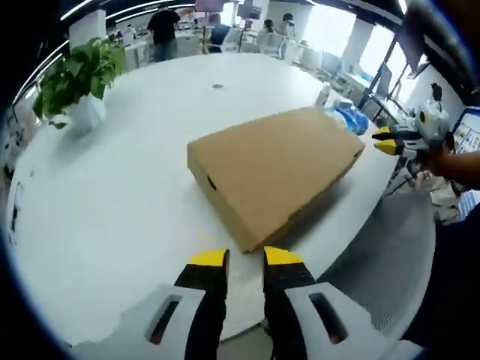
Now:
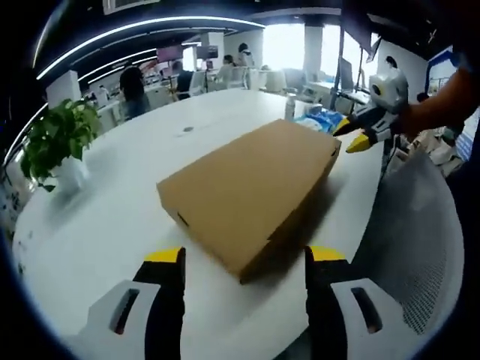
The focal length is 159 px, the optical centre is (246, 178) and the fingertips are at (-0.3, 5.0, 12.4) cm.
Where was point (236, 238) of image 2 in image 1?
[258, 216]
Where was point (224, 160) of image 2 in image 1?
[257, 136]
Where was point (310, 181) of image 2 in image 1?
[329, 177]
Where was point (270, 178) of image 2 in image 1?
[295, 167]
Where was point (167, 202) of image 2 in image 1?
[197, 163]
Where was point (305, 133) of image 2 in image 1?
[333, 131]
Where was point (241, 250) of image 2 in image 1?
[260, 227]
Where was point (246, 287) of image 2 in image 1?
[246, 257]
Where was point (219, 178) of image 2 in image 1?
[250, 153]
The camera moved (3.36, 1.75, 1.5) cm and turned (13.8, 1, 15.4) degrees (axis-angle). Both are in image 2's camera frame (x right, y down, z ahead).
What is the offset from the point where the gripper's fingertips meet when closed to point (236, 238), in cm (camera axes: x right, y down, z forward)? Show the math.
Match in image 1: (258, 216)
Lens distortion: small
Corrected for the turn = (258, 216) rotated by (-13.8, -1, -15.4) degrees = (272, 254)
Shift in x = 272 − 236 = 36 px
Pixels from centre = 272 − 246 = 26 px
Depth = (focal length × move right − pixels from centre × move ahead) ÷ shift = (159 × 3.36 − 26 × 1.5) ÷ 36 = (534.24 − 39) ÷ 36 = 495.24 ÷ 36 = 13.8 cm
Right of the camera ≈ -0.9 cm
Down from the camera ≈ 5.5 cm
Offset = (right, down, depth) − fingertips = (-0.9, 5.5, 13.8) − (-0.3, 5.0, 12.4) = (-0.6, 0.5, 1.4) cm
If I closed now, would that point be between the fingertips? maybe
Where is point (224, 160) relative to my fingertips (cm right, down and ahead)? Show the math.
Match in image 1: (257, 136)
Lens distortion: small
Corrected for the turn = (257, 136) rotated by (-13.8, -1, -15.4) degrees = (248, 174)
Shift in x = 248 − 224 = 24 px
Pixels from centre = 248 − 246 = 2 px
Depth = (focal length × move right − pixels from centre × move ahead) ÷ shift = (159 × 3.36 − 2 × 1.5) ÷ 24 = (534.24 − 3) ÷ 24 = 531.24 ÷ 24 = 22.1 cm
Right of the camera = (x − centre x) × depth ÷ focal length = (224 − 246) × 22.1 ÷ 159 = -3.1 cm
Down from the camera = (y − centre y) × depth ÷ focal length = (160 − 178) × 22.1 ÷ 159 = -2.5 cm
Offset = (right, down, depth) − fingertips = (-3.1, -2.5, 22.1) − (-0.3, 5.0, 12.4) = (-2.8, -7.5, 9.7) cm
If I closed now, would that point be between the fingertips? no
